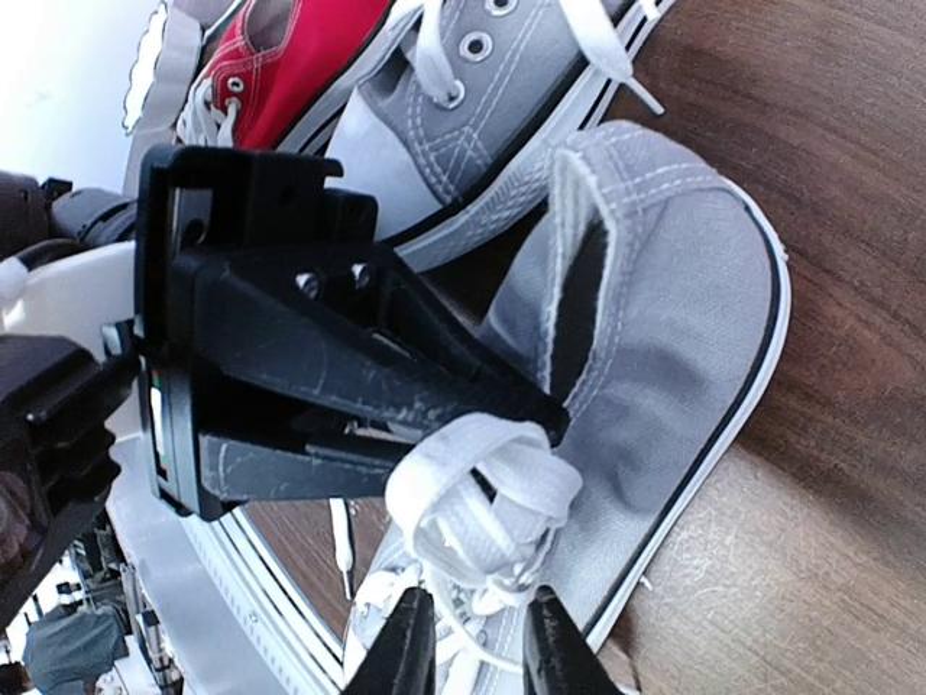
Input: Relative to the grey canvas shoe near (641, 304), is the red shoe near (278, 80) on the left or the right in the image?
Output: left
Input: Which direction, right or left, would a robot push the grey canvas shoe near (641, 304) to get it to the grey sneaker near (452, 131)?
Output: left
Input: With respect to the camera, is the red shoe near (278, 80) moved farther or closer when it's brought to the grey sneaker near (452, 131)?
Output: closer
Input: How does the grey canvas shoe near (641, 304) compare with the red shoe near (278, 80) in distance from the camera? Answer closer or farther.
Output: closer
